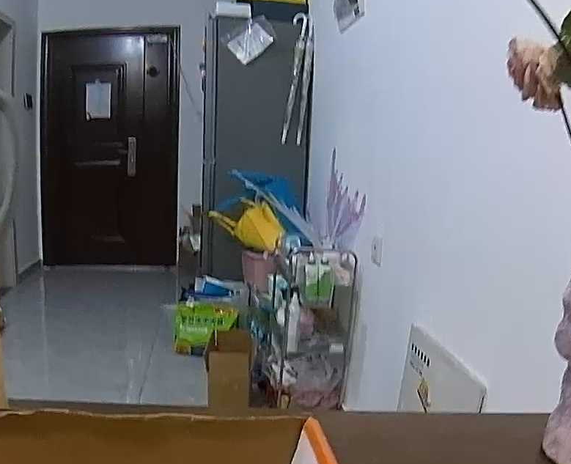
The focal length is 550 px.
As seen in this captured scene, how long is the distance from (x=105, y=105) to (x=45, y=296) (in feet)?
5.75

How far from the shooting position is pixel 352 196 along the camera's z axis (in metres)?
2.15

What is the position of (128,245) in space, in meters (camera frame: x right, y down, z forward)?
(-1.329, 0.094, 4.546)

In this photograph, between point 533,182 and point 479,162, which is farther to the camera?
point 479,162

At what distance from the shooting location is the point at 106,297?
3.71m

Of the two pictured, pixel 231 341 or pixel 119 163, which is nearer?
pixel 231 341

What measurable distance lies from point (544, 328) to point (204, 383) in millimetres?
1841

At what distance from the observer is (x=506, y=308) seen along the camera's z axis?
102.8cm

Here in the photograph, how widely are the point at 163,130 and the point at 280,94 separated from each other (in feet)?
6.14

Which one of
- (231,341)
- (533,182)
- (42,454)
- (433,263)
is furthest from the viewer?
(231,341)

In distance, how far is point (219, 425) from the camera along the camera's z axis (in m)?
0.33

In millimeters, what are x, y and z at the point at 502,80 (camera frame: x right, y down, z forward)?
(462, -338, 1063)

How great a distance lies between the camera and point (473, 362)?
1122mm

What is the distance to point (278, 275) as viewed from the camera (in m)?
2.23

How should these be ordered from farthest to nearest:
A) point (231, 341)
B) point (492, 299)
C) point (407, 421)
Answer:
point (231, 341)
point (492, 299)
point (407, 421)

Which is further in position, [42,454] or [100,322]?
[100,322]

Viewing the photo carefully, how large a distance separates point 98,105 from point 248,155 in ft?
6.95

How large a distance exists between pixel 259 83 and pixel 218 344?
148.0cm

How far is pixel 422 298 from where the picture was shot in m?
1.43

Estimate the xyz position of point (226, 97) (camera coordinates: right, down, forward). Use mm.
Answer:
(-291, -729, 2880)

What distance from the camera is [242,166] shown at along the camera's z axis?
2929 mm

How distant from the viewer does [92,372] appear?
242.5 cm

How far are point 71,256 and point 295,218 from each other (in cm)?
286.6
